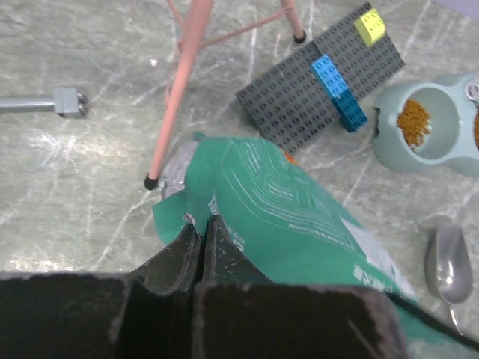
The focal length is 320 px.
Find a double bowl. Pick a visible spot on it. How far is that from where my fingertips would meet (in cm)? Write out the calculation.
Where the fingertips would meet: at (208, 219), depth ≈ 14.9 cm
Double bowl: at (428, 161), depth ≈ 52.9 cm
Ahead = object depth − fingertip depth = 52.9 − 14.9 = 38.0 cm
Right of the fingertips ≈ 34.7 cm
Down from the fingertips ≈ -5.0 cm
Straight-line distance = √(ahead² + right² + down²) = √(38.0² + 34.7² + (-5.0)²) = 51.7 cm
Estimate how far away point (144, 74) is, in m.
0.467
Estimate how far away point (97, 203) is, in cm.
45.1
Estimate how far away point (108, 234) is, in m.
0.455
